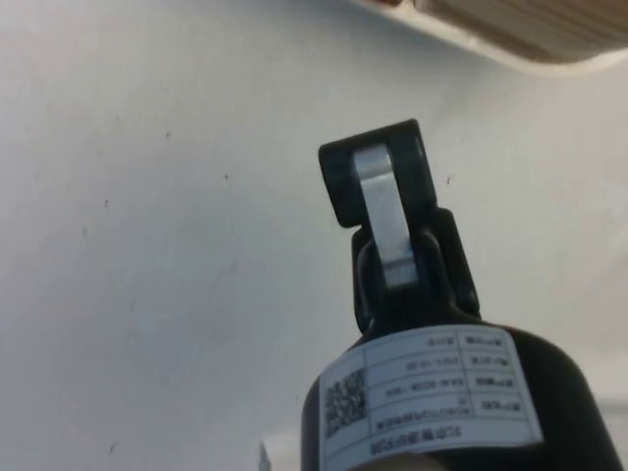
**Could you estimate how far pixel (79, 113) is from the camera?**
456mm.

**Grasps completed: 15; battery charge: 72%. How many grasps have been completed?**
A total of 15 grasps have been completed.

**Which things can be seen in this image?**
The image shows a black device bearing a printed white label, a pale surface with small dark specks, and part of a brown and cream object at the top right.

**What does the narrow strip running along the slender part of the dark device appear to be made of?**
It appears to be made of a shiny, silver-coloured metal.

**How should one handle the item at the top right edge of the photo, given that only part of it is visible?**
It should be brought fully into view before any attempt is made to grasp it.

